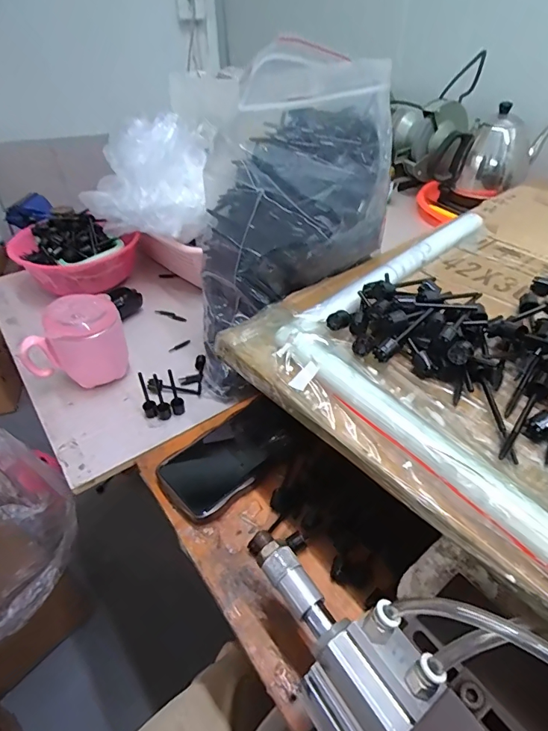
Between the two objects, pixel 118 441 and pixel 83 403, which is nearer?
pixel 118 441

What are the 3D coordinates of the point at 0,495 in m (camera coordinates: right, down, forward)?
(-0.460, 0.219, 0.727)

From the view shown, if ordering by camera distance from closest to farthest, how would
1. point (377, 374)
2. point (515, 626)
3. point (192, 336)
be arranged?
point (515, 626) < point (377, 374) < point (192, 336)

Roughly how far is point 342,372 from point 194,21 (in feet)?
5.24

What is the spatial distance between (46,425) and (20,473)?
1.838 ft

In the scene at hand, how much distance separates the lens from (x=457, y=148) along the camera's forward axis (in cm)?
82.5

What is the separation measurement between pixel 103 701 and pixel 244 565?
809 mm

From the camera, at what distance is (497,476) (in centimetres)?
24.2

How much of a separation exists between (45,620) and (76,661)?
0.11 meters

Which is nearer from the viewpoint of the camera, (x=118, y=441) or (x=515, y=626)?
(x=515, y=626)

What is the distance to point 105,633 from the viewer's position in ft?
3.09

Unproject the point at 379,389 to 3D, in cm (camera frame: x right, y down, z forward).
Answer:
(7.4, 1.7, 30.4)

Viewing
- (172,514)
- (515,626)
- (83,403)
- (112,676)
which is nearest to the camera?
(515,626)

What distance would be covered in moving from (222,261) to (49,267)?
30.5 cm

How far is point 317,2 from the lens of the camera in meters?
1.62

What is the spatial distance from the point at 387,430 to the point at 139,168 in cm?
50.7

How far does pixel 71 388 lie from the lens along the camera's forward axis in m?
0.53

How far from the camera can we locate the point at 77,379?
513mm

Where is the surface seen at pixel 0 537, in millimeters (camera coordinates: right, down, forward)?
(-441, 277, 697)

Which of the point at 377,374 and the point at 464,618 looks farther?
the point at 377,374

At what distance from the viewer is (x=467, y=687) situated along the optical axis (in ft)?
0.79

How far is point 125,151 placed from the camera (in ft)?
1.95

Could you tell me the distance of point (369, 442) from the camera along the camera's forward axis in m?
0.28
